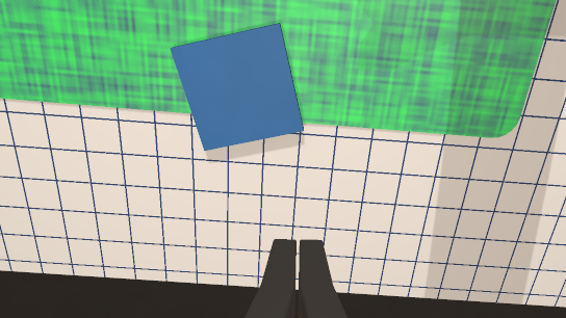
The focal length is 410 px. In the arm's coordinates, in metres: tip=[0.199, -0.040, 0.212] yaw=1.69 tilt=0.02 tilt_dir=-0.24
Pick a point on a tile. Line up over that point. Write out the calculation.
Tile: pixel (239, 86)
Spot straight below the gripper: (302, 113)
Gap right in the picture ≈ -0.043 m
Gap up in the picture ≈ 0.020 m
Picture right, in the arm's axes = (cos(yaw), sin(yaw)) = (cos(1.69), sin(1.69)) = (-0.119, 0.993)
Picture up, in the arm's axes = (-sin(yaw), cos(yaw)) = (-0.993, -0.119)
Move = gap right × picture right + gap up × picture up = -0.043 × (-0.119, 0.993) + 0.020 × (-0.993, -0.119) = (-0.015, -0.045) m
Target = tip + move = (0.199, -0.040) + (-0.015, -0.045) = (0.184, -0.085) m
Length of the move = √((-0.015)² + (-0.045)²) = 0.047 m
Lined up already (within 0.02 m)? 0.047 ≥ 0.02, so no
